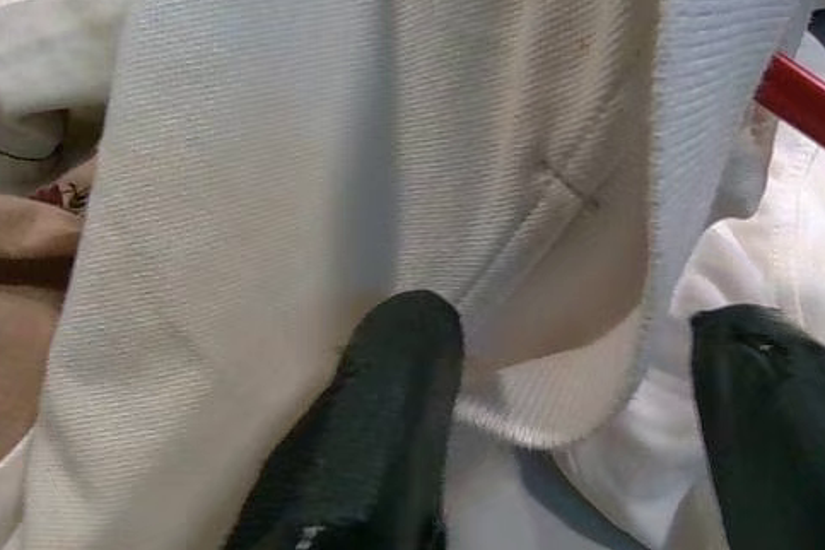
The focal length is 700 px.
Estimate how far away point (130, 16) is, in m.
0.096
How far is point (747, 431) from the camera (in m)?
0.082
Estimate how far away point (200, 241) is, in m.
0.107
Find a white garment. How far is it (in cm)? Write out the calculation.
Location: (390, 79)
Edges: (94, 187), (640, 339)
Span in pixels = sqrt((640 - 94)^2 + (339 - 187)^2) = 567 px
Real span: about 8.2 cm
Depth = focal length * real span / span in pixels = 700 * 8.2 / 567 = 10.1 cm
